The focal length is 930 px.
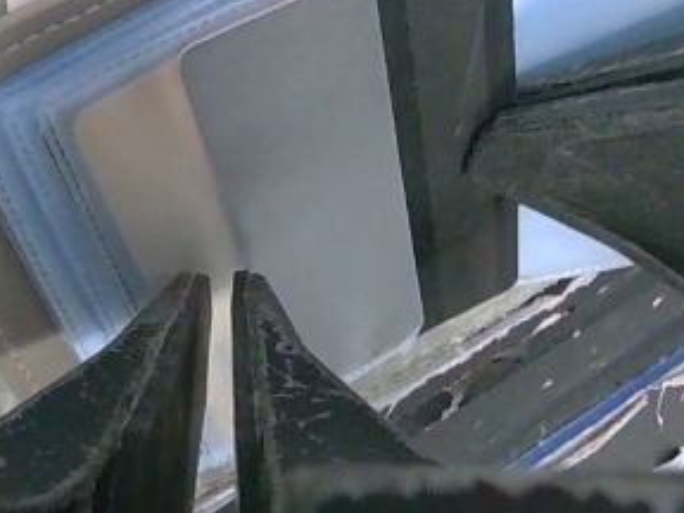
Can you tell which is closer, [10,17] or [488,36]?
[10,17]

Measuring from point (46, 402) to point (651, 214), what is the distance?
10.4 centimetres

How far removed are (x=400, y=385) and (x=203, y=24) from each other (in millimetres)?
119

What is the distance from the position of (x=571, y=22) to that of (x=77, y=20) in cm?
8.4

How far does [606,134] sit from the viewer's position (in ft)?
0.477

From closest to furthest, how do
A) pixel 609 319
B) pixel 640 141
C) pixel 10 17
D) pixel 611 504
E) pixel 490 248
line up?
1. pixel 611 504
2. pixel 10 17
3. pixel 640 141
4. pixel 490 248
5. pixel 609 319

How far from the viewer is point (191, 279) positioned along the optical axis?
0.459 ft

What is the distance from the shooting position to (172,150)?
5.20 inches

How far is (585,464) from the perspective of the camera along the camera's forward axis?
28.9cm

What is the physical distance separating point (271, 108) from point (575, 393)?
167 millimetres

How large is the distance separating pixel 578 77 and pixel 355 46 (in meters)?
0.044

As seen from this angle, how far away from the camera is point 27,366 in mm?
150

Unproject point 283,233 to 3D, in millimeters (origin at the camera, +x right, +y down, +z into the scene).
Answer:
(-10, -4, 153)

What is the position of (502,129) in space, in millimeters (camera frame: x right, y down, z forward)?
(27, -21, 157)

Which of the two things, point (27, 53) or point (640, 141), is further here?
point (640, 141)

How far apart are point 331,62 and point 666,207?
5.9 cm

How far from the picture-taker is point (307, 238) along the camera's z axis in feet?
0.513

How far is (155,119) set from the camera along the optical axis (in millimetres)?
128

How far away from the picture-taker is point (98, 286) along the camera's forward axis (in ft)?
0.463

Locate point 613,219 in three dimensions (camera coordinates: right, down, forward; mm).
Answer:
(45, -6, 160)

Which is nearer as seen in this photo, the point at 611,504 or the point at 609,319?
the point at 611,504

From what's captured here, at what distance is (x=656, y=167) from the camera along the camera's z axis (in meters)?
0.147

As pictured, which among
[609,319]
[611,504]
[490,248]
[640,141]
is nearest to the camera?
[611,504]
